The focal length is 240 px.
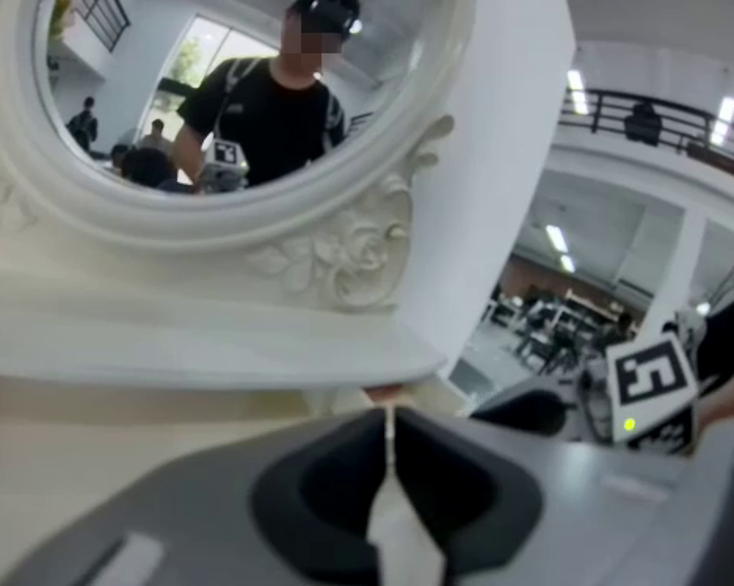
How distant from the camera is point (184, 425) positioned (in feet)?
0.593

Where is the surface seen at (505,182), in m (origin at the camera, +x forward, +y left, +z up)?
(0.495, -0.341, 0.277)

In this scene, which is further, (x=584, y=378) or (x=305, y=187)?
(x=305, y=187)

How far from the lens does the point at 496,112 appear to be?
1.213ft

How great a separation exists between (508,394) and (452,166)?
1.226 ft

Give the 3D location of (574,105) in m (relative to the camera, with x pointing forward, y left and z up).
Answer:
(1.746, -2.453, 2.278)

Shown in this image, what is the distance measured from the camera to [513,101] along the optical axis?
0.382 meters

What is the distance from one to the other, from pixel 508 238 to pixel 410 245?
1.529 feet

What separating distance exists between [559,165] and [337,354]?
292.0 cm

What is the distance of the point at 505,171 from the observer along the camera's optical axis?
0.475m

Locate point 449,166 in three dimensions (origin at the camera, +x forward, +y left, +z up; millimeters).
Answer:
(371, -143, 224)

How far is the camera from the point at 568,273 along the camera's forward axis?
386.9cm

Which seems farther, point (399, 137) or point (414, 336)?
point (414, 336)

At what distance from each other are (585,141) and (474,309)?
2.562m

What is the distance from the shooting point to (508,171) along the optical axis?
0.481 m

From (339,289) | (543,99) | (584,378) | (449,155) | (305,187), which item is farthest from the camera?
(543,99)

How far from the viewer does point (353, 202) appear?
0.272 m

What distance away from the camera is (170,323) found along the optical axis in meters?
0.178

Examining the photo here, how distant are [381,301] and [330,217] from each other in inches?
6.31

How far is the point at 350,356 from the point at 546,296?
210.19 inches

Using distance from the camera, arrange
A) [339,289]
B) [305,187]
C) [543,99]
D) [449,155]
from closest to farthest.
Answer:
[305,187] → [339,289] → [449,155] → [543,99]

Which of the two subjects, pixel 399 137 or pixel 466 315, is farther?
pixel 466 315

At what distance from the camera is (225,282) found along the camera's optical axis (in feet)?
0.775
